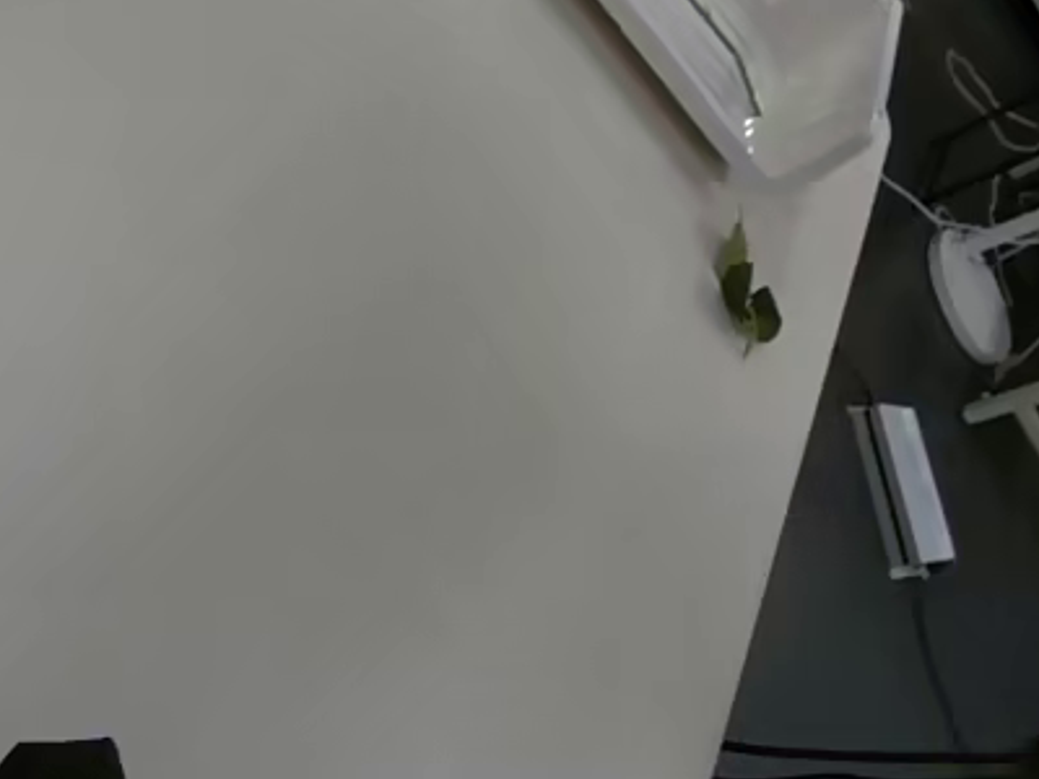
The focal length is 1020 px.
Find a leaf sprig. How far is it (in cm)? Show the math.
Position in the image: (754, 312)
Endpoints: (725, 241), (765, 342)
Size in the image = √((765 - 725)² + (342 - 241)²) = 109 px
Physical size ≈ 8.4 cm
Distance from the camera = focal length × physical size / size in the image = 1020 × 8.4 / 109 = 78.6 cm
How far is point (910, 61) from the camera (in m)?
3.78
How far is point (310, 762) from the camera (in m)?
0.40
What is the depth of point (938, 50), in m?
4.06
